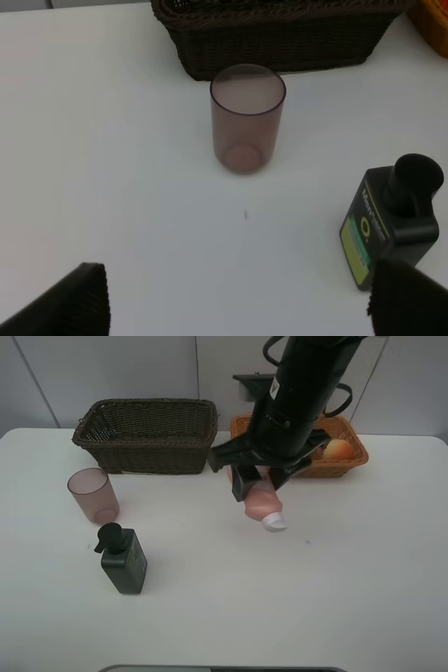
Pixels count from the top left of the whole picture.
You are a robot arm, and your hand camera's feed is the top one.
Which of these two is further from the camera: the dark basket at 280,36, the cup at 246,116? the dark basket
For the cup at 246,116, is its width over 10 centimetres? no
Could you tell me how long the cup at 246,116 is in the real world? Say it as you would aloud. eleven centimetres
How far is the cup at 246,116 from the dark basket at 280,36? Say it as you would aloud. sixteen centimetres
